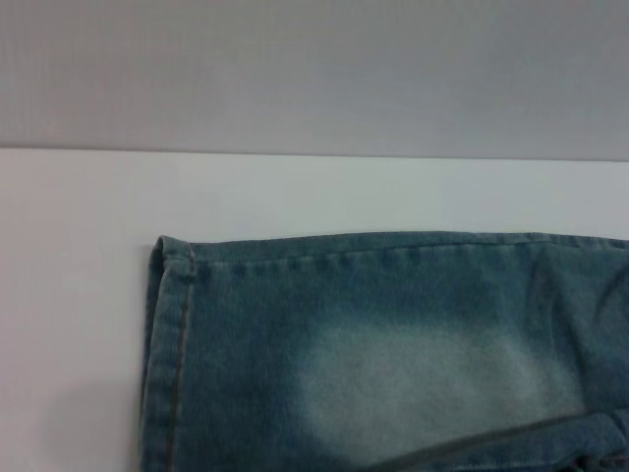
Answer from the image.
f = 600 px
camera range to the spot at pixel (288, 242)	39.1 centimetres
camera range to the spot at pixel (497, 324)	39.5 centimetres
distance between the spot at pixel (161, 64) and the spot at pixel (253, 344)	16.9 centimetres
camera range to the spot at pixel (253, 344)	34.0 centimetres
